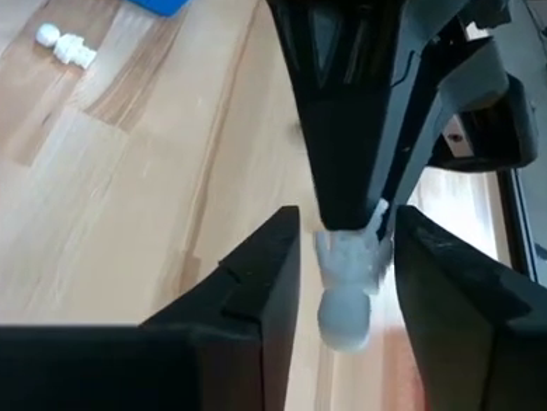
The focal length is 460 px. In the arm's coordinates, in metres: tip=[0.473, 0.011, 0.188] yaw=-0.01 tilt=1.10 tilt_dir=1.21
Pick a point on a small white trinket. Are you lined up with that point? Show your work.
Small white trinket: pixel (344, 292)
Where the gripper would land if lowered vertically: (357, 232)
Offset right in the image ≈ -0.001 m
Offset up in the image ≈ -0.013 m
Image right, in the arm's axes = (cos(yaw), sin(yaw)) = (cos(-0.01), sin(-0.01)) = (1.000, -0.010)
Image up, in the arm's axes = (-sin(yaw), cos(yaw)) = (0.010, 1.000)
Move = offset right * image right + offset up * image up = -0.001 * (1.000, -0.010) + (-0.013) * (0.010, 1.000) = (-0.001, -0.013) m
Target = tip + move = (0.473, 0.011) + (-0.001, -0.013) = (0.472, -0.002) m
Length of the move = sqrt((-0.001)^2 + (-0.013)^2) = 0.013 m
Lined up (within 0.02 m)? 0.013 < 0.02, so yes
